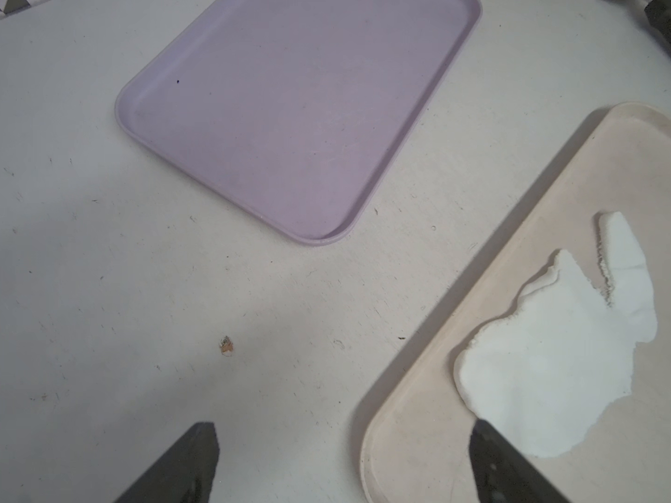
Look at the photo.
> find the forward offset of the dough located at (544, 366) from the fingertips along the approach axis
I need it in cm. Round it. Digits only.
9
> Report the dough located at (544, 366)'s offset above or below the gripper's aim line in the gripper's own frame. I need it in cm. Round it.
down: 8
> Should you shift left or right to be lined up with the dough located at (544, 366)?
right
